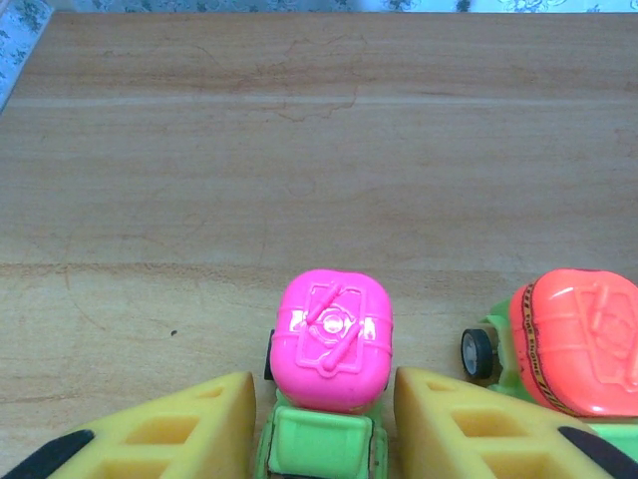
- depth at the spot at pixel (33, 227) (cm): 13.0
- which farther the magenta-topped car at (332, 339) vs the spot at pixel (235, 292): spot at pixel (235, 292)
- depth of the red-topped car at (578, 339) (cm): 7.5
- range delta the spot at pixel (76, 146) minus the spot at pixel (90, 347) (cm): 3.2
- the spot at pixel (35, 239) observed depth (cm): 12.8
- more distant of the spot at pixel (370, 445) / the spot at pixel (274, 398): spot at pixel (274, 398)
